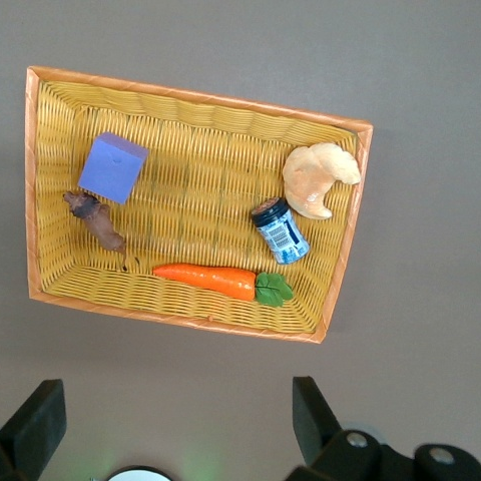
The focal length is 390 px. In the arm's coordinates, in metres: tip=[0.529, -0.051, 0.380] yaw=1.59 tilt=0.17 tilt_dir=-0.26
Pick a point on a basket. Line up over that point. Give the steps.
Basket: pixel (219, 149)
Spot straight below the gripper: (207, 209)
Gap right in the picture ≈ 0.017 m
Gap up in the picture ≈ 0.080 m
Picture right, in the arm's axes = (cos(yaw), sin(yaw)) = (cos(1.59), sin(1.59)) = (-0.019, 1.000)
Picture up, in the arm's axes = (-sin(yaw), cos(yaw)) = (-1.000, -0.019)
Move = gap right · picture right + gap up · picture up = 0.017 · (-0.019, 1.000) + 0.080 · (-1.000, -0.019) = (-0.080, 0.015) m
Goal = tip + move = (0.529, -0.051) + (-0.080, 0.015) = (0.449, -0.036) m
Distance to move = √((-0.080)² + 0.015²) = 0.081 m
Lined up before moving (within 0.02 m)? 0.081 ≥ 0.02, so no
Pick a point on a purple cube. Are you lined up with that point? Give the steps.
Purple cube: pixel (115, 160)
Spot straight below the gripper: (207, 209)
Gap right in the picture ≈ -0.103 m
Gap up in the picture ≈ 0.072 m
Picture right, in the arm's axes = (cos(yaw), sin(yaw)) = (cos(1.59), sin(1.59)) = (-0.019, 1.000)
Picture up, in the arm's axes = (-sin(yaw), cos(yaw)) = (-1.000, -0.019)
Move = gap right · picture right + gap up · picture up = -0.103 · (-0.019, 1.000) + 0.072 · (-1.000, -0.019) = (-0.070, -0.104) m
Goal = tip + move = (0.529, -0.051) + (-0.070, -0.104) = (0.459, -0.155) m
Distance to move = √((-0.070)² + (-0.104)²) = 0.125 m
Lined up (within 0.02 m)? 0.125 ≥ 0.02, so no
